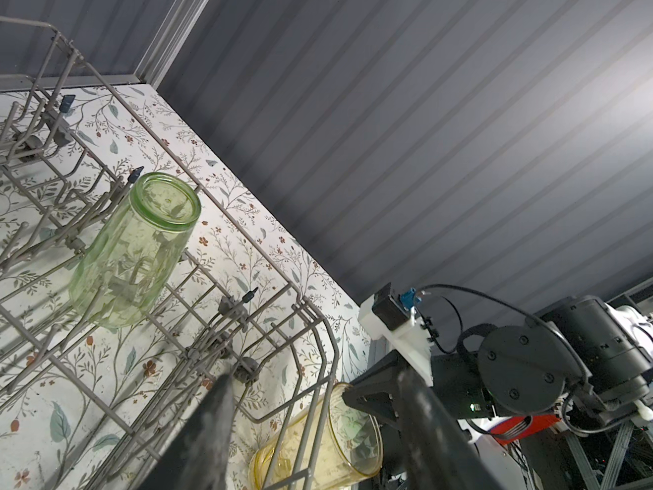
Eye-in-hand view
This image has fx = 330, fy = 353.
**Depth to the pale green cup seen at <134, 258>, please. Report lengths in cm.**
Somewhere near 28.9 cm.

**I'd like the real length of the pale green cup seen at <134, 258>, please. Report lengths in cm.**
close to 15.6 cm

